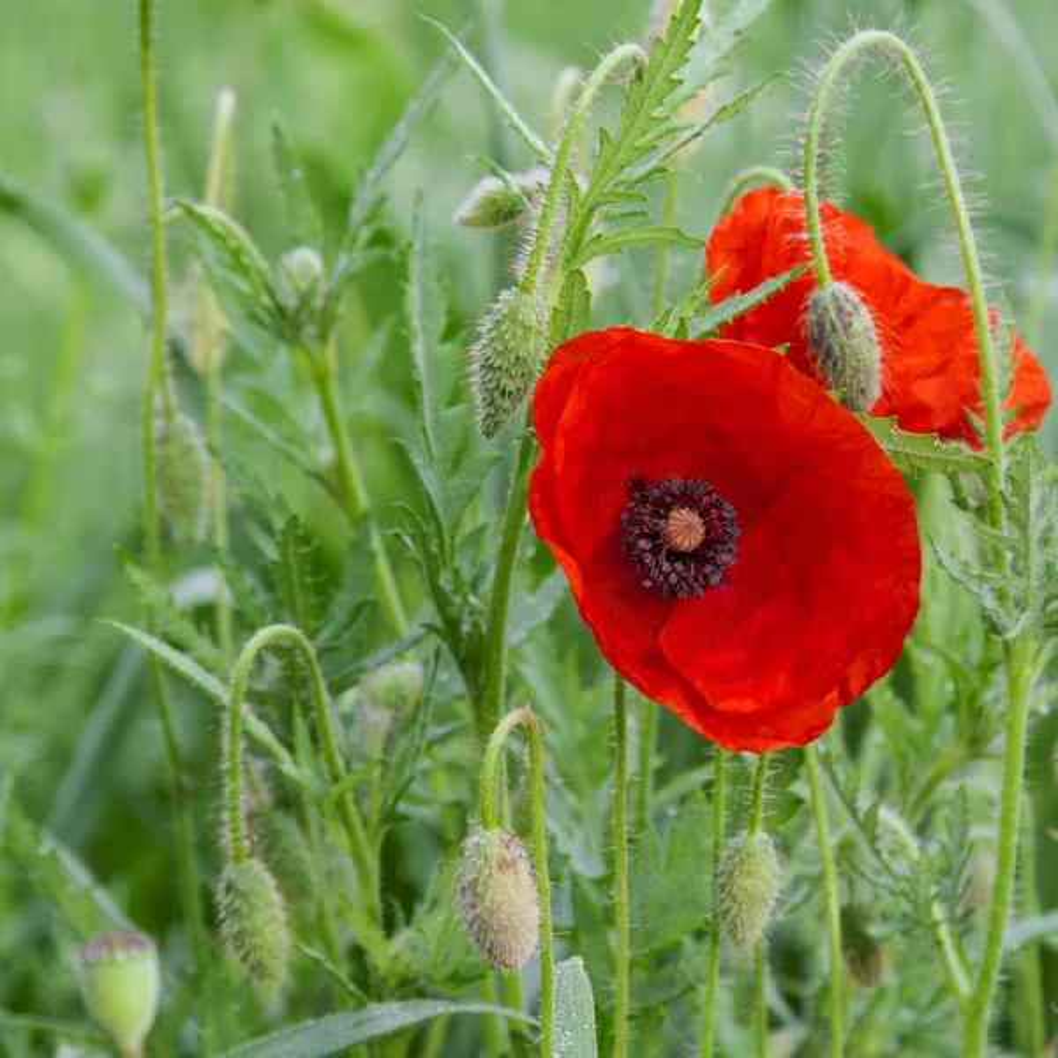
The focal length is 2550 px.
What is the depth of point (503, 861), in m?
0.367
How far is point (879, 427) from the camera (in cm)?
37.3
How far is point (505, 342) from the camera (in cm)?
36.8
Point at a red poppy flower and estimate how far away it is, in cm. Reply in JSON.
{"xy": [723, 531], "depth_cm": 41.8}
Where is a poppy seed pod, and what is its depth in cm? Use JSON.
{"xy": [506, 357], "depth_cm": 36.8}
